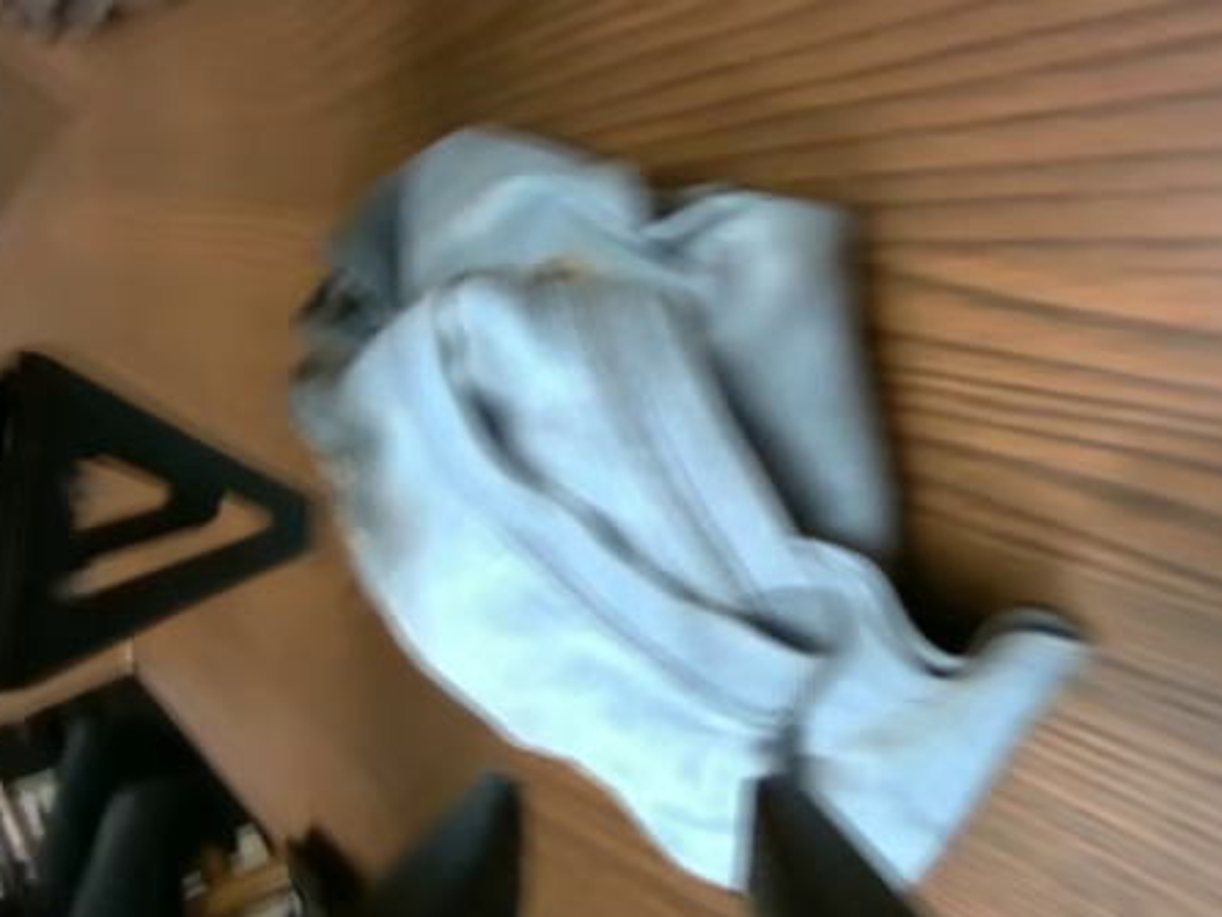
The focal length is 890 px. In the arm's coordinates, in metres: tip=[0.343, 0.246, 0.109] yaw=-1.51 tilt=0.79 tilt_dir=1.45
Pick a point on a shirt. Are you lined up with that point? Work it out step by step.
Shirt: at (641, 523)
Where the gripper would land if lowered straight down: (1058, 542)
Error right in the picture: about -0.074 m
Error up in the picture: about -0.003 m
Picture right, in the arm's axes = (cos(yaw), sin(yaw)) = (cos(-1.51), sin(-1.51)) = (0.061, -0.998)
Picture up, in the arm's axes = (-sin(yaw), cos(yaw)) = (0.998, 0.061)
Move = error right * picture right + error up * picture up = -0.074 * (0.061, -0.998) + (-0.003) * (0.998, 0.061) = (-0.008, 0.074) m
Goal = tip + move = (0.343, 0.246) + (-0.008, 0.074) = (0.335, 0.320) m
Length of the move = sqrt((-0.008)^2 + 0.074^2) = 0.074 m
Lined up (within 0.02 m)? 0.074 >= 0.02, so no
